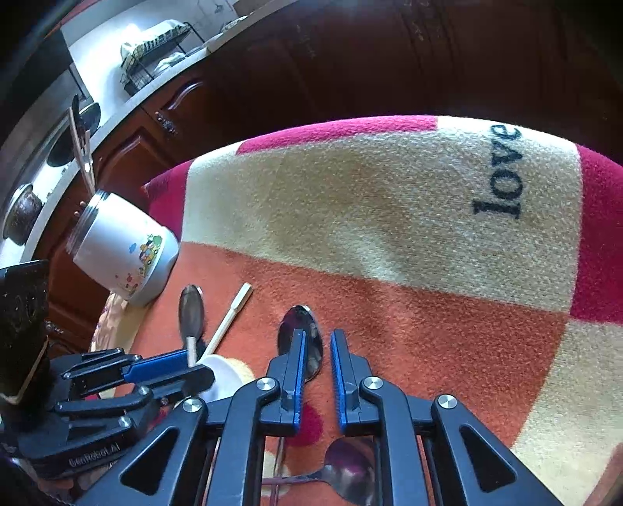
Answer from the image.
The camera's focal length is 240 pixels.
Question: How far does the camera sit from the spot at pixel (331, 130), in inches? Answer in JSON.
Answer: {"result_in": 5.1}

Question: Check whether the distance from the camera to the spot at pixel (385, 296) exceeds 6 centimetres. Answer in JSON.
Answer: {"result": true}

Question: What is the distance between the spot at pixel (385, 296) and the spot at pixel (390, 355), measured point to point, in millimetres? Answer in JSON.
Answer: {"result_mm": 30}

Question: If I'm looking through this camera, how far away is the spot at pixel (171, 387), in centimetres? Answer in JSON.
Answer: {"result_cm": 11.4}

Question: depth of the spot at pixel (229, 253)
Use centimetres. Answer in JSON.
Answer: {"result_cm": 19.1}

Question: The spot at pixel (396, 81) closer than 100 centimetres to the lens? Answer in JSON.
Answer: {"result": true}

